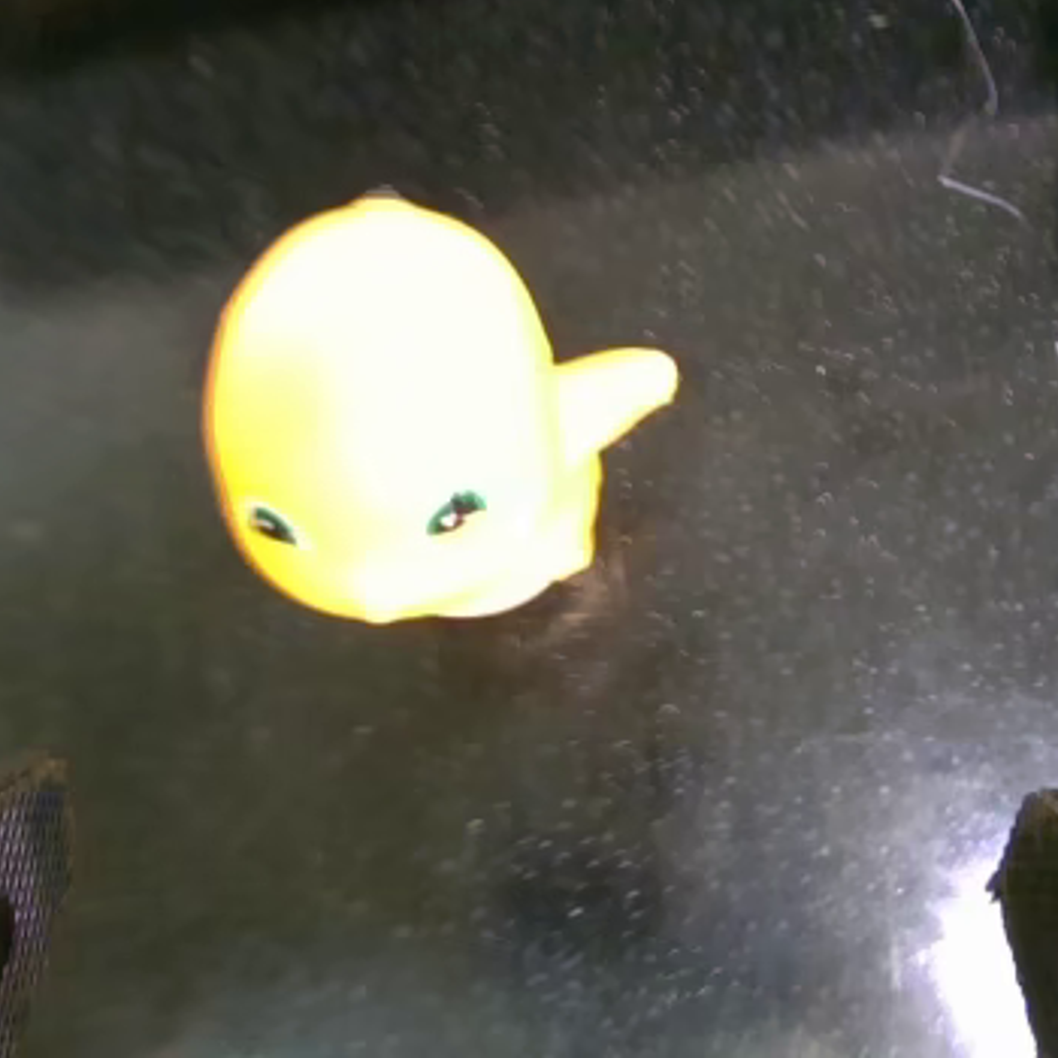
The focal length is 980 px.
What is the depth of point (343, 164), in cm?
32.4
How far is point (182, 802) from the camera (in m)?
0.276
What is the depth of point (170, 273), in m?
0.324
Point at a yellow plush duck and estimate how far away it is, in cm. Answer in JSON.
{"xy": [406, 433], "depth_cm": 14.5}
